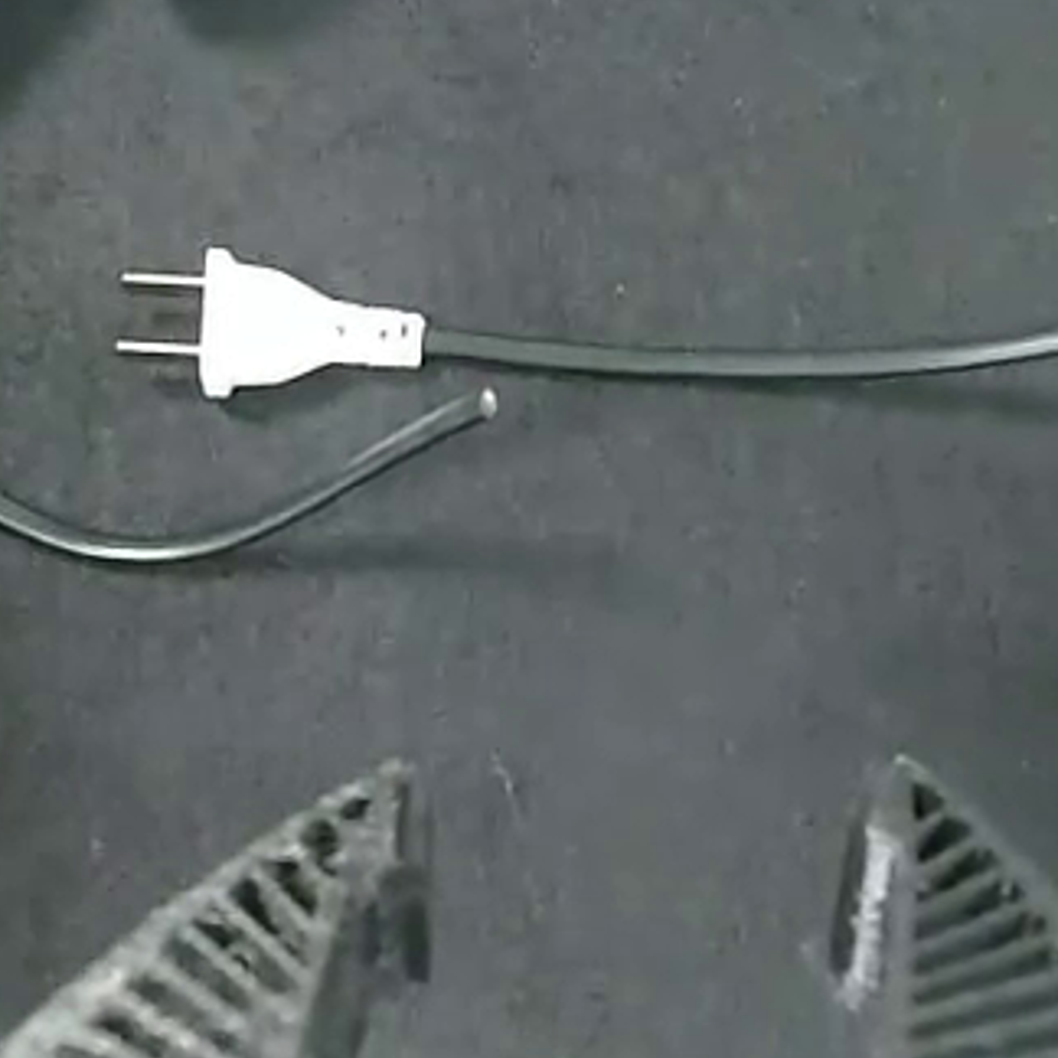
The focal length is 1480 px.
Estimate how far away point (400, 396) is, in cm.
26.2
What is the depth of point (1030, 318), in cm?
26.8
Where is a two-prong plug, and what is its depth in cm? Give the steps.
Location: (272, 334)
Edge pixels: (249, 387), (286, 276)
Size in the image = sqrt((286 - 249)^2 + (387 - 276)^2) = 117 px
Physical size: about 2.0 cm
Distance = focal length * physical size / size in the image = 1480 * 2.0 / 117 = 25.3 cm
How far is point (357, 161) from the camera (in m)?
0.270
